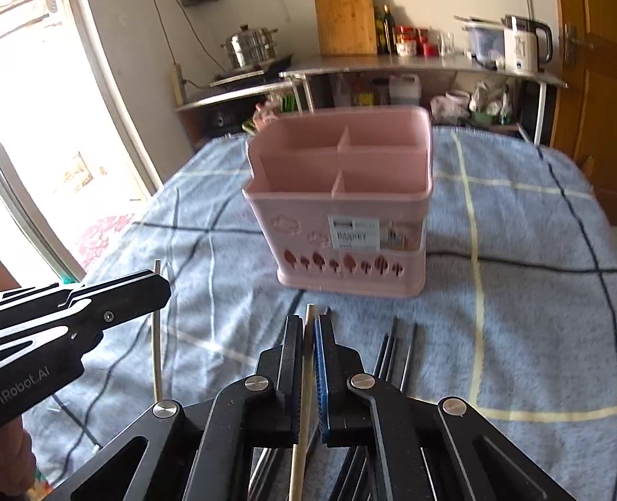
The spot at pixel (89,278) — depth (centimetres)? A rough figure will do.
about 38 centimetres
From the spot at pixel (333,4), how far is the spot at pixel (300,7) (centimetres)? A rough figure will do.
about 20 centimetres
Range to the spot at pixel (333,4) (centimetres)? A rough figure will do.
about 110 centimetres
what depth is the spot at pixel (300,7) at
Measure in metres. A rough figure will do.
about 1.19 metres
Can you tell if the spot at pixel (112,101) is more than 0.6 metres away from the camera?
yes
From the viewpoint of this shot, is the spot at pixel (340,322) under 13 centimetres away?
no
